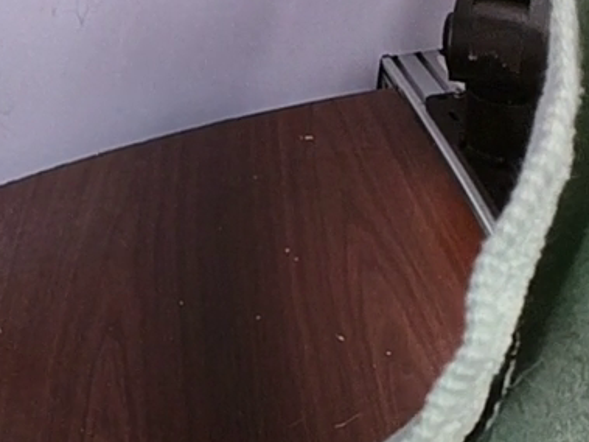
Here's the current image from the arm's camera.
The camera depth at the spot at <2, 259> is 438 mm.
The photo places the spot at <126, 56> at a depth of 546 mm.
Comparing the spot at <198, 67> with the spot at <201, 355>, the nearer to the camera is the spot at <201, 355>.
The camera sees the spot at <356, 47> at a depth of 582 mm.
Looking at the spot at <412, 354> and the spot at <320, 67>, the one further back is the spot at <320, 67>.
